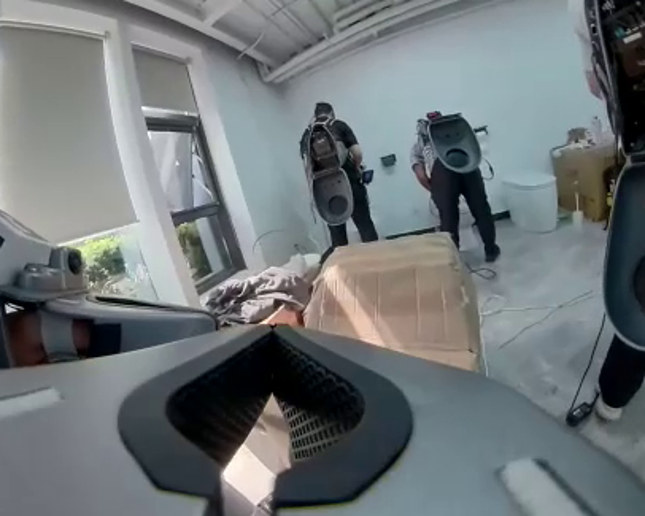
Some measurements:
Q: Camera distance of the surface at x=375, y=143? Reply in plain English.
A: Roughly 8.9 ft.
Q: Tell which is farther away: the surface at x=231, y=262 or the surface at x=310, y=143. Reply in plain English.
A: The surface at x=231, y=262 sits farther back.
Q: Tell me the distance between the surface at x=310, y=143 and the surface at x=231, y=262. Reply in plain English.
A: 4.3 ft
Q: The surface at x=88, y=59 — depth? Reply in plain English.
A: Approximately 2.5 ft.
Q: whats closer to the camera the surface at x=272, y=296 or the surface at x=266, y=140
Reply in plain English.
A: It's the surface at x=272, y=296.
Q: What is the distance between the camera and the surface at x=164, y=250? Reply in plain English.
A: Looks like 4.1 ft.
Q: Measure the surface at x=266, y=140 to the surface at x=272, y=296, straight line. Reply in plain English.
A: Approximately 6.4 ft.
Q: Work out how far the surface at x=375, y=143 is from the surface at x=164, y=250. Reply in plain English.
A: Around 8.4 ft, point to point.
